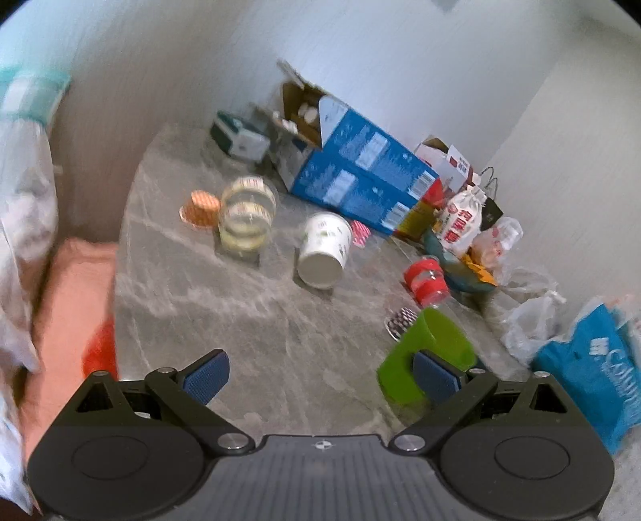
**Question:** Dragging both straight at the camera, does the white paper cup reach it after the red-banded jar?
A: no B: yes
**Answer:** A

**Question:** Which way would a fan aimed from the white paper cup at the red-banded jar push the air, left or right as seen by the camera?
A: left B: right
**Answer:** B

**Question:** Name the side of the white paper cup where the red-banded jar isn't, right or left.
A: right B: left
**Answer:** B

